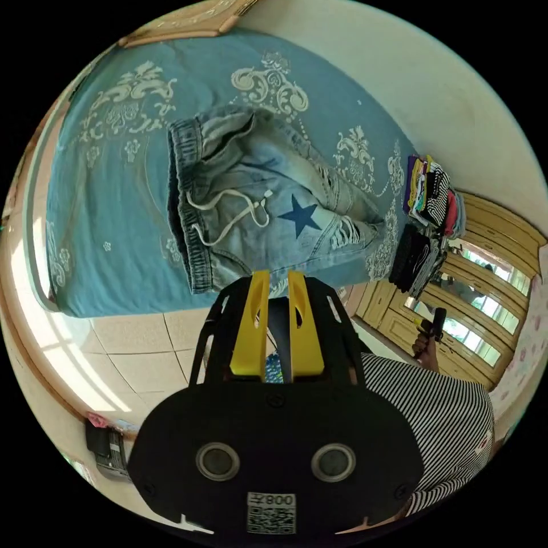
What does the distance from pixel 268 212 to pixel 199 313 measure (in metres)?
1.146

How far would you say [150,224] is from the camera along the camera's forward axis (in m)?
0.311

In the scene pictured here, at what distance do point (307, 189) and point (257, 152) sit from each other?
178mm

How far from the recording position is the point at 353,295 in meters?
2.143

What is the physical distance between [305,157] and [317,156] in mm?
55

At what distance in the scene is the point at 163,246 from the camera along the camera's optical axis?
1.141 feet

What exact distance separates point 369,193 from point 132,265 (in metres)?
0.956

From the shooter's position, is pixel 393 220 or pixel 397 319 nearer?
pixel 393 220

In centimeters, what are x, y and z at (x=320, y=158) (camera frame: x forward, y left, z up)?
(46.5, -15.4, 42.6)

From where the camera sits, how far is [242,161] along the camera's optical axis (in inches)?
13.37

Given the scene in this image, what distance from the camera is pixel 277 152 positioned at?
0.346 m

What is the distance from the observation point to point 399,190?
76.0 centimetres

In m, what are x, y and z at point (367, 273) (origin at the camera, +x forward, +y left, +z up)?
(0.847, -0.523, 0.037)

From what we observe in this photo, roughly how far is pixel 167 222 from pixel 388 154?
1098 mm

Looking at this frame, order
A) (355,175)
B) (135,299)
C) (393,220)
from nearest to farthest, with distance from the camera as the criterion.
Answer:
(135,299)
(355,175)
(393,220)

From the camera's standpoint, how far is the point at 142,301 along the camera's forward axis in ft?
1.189

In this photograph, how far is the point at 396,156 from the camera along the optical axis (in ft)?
2.116

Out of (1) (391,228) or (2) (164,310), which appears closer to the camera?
(2) (164,310)

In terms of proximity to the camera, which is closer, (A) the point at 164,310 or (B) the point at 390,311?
(A) the point at 164,310

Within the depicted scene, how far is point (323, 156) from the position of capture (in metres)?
0.466

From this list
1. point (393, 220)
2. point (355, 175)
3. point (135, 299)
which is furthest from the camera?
point (393, 220)

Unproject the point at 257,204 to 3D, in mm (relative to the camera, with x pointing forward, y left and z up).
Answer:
(393, 52, 195)

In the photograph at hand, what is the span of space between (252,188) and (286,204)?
10.4 centimetres
